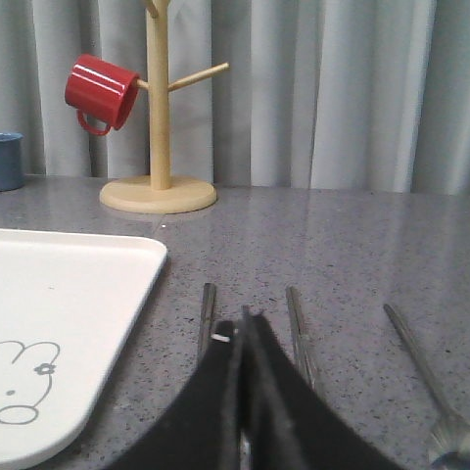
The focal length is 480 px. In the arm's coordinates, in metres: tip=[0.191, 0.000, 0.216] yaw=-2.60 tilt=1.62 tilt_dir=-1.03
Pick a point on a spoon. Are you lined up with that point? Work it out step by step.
Spoon: at (419, 361)
Going straight down, the gripper lands: below the image
Gap right in the image ≈ 0.107 m
Gap up in the image ≈ 0.161 m
Image right, in the arm's axes = (cos(yaw), sin(yaw)) = (cos(-2.60), sin(-2.60)) = (-0.857, -0.516)
Image up, in the arm's axes = (-sin(yaw), cos(yaw)) = (0.516, -0.857)
Move = gap right * image right + gap up * image up = 0.107 * (-0.857, -0.516) + 0.161 * (0.516, -0.857) = (-0.009, -0.193) m
Target = tip + move = (0.191, 0.000) + (-0.009, -0.193) = (0.182, -0.193) m
Length of the move = sqrt((-0.009)^2 + (-0.193)^2) = 0.193 m
Lined up (within 0.02 m)? 0.193 >= 0.02, so no
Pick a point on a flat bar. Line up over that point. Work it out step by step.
Flat bar: at (207, 305)
Going straight down, the gripper lands: below the image
Gap right in the image ≈ -0.028 m
Gap up in the image ≈ 0.222 m
Image right, in the arm's axes = (cos(yaw), sin(yaw)) = (cos(-2.60), sin(-2.60)) = (-0.857, -0.516)
Image up, in the arm's axes = (-sin(yaw), cos(yaw)) = (0.516, -0.857)
Move = gap right * image right + gap up * image up = -0.028 * (-0.857, -0.516) + 0.222 * (0.516, -0.857) = (0.139, -0.176) m
Target = tip + move = (0.191, 0.000) + (0.139, -0.176) = (0.330, -0.176) m
Length of the move = sqrt(0.139^2 + (-0.176)^2) = 0.224 m
Already lined up (within 0.02 m)? 0.224 >= 0.02, so no
